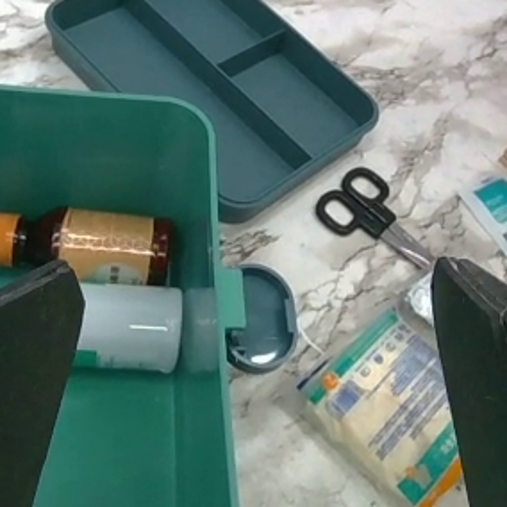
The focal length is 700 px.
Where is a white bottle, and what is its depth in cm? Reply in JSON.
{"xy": [132, 322], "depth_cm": 35.4}
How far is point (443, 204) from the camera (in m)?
0.513
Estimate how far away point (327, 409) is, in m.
0.381
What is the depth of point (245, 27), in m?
0.566
